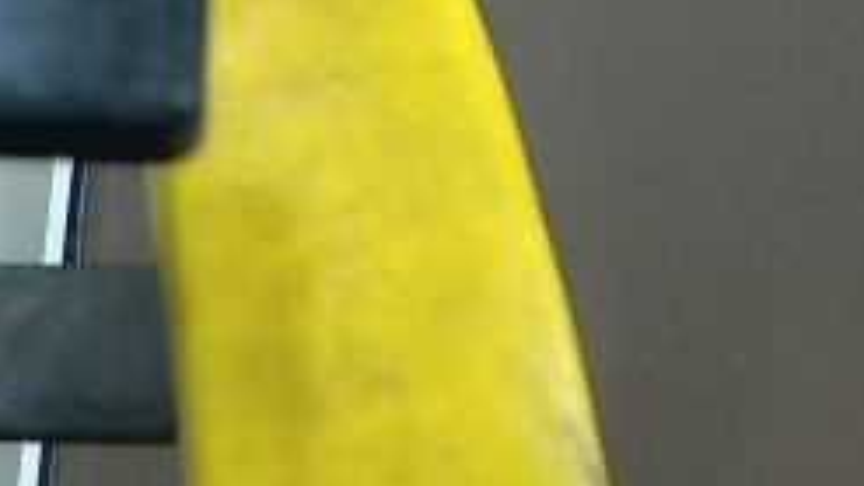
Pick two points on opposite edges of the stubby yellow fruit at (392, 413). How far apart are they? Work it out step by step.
Physical size ≈ 3.4 cm
Opposite edges: (183, 446), (584, 383)
Size in the image = √((584 − 183)² + (446 − 383)²) = 406 px
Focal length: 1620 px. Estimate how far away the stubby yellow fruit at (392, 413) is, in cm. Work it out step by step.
Distance from the camera = focal length × physical size / size in the image = 1620 × 3.4 / 406 = 13.6 cm
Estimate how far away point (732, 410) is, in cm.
45.0
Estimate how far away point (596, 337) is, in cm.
48.2
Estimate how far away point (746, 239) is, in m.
0.456
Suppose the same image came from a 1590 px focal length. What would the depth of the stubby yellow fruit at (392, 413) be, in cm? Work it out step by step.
Distance from the camera = focal length × physical size / size in the image = 1590 × 3.4 / 406 = 13.3 cm
